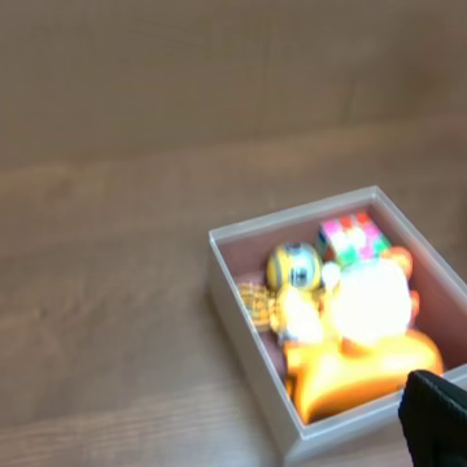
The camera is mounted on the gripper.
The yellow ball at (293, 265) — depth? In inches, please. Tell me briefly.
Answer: Measured from the camera, the yellow ball at (293, 265) is 16.8 in away.
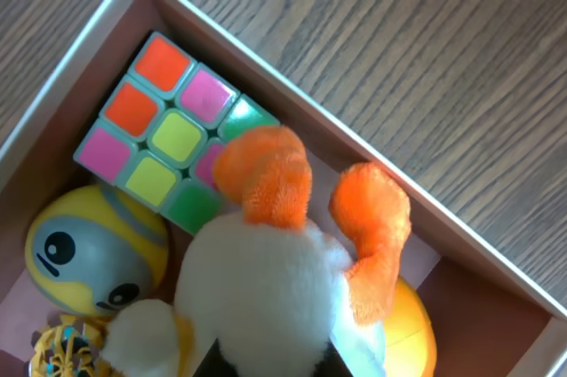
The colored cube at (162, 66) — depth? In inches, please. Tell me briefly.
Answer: Measured from the camera, the colored cube at (162, 66) is 5.2 in away.
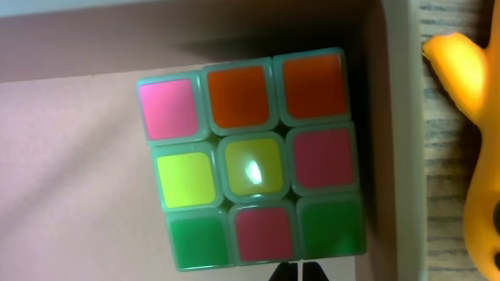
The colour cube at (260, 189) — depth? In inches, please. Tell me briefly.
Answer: Measured from the camera, the colour cube at (260, 189) is 3.3 in away.
